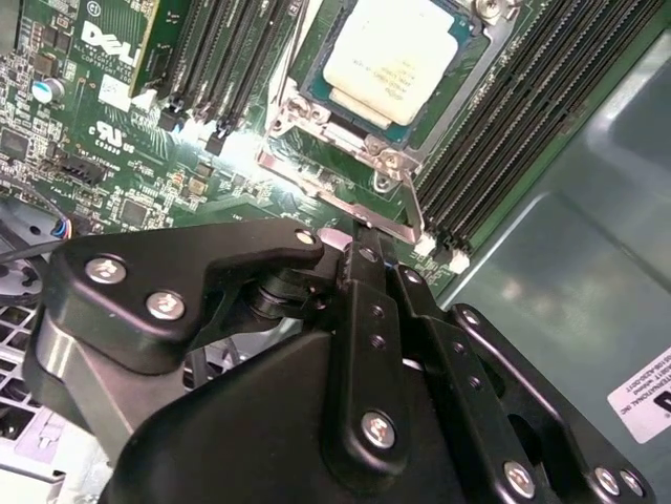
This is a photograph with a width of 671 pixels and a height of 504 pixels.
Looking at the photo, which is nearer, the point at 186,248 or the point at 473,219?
the point at 186,248

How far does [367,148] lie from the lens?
18.7 cm

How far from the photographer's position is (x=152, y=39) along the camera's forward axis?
0.143 m

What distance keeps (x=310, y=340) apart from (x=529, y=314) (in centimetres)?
11.8

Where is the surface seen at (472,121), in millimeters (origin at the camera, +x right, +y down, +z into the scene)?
(61, -57, 184)

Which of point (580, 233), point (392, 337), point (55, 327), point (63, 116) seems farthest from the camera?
point (63, 116)

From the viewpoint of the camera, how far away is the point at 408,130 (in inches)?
7.21

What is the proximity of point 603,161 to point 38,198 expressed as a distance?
262mm

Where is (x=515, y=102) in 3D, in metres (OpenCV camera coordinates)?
(0.079, -0.064, 0.179)

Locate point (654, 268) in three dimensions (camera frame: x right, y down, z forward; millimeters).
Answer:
(102, 6, 131)

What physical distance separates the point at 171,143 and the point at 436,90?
121mm

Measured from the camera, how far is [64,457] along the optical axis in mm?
177

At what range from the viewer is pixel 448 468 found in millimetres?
73

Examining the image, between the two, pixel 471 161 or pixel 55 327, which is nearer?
pixel 55 327

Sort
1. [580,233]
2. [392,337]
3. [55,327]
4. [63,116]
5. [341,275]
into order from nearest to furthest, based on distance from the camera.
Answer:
[55,327] → [392,337] → [341,275] → [580,233] → [63,116]

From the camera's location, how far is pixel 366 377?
0.246 feet

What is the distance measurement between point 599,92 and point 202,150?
0.585ft

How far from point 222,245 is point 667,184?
14.8 centimetres

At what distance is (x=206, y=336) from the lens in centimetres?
9.7

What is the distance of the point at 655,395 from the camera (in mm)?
115

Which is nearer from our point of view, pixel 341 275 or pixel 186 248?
pixel 186 248

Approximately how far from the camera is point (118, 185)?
0.663ft

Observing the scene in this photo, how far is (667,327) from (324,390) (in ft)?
0.353
